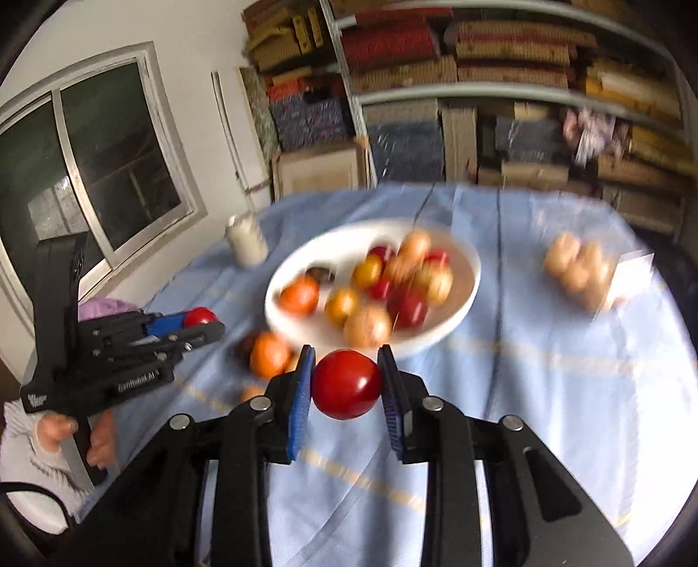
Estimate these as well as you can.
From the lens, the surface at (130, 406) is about two hundred fifty-three millimetres away.
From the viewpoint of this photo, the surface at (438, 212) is four hundred eighty-five millimetres away.
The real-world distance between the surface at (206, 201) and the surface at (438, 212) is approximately one thousand three hundred eighteen millimetres.
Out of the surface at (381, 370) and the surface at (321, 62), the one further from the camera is the surface at (321, 62).
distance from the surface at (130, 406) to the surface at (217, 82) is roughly one thousand six hundred seventy-eight millimetres
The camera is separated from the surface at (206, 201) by one thousand three hundred sixteen millimetres.
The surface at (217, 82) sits one thousand ninety-nine millimetres from the camera.
